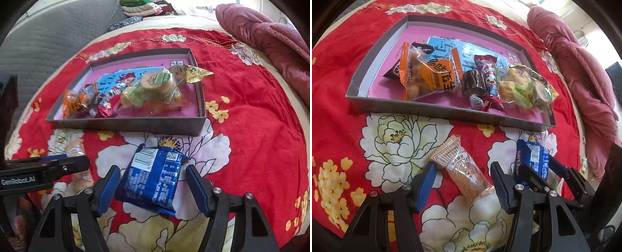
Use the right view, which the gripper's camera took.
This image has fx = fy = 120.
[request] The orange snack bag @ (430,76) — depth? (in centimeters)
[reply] 10.0 centimeters
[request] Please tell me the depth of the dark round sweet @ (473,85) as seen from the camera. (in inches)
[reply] 4.8 inches
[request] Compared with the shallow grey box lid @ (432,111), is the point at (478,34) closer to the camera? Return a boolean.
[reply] false
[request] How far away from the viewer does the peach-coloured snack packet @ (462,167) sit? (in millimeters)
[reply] 112 millimeters
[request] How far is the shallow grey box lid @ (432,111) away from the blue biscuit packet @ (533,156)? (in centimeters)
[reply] 14.0 centimeters
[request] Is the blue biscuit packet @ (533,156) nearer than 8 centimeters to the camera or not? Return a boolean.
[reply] false
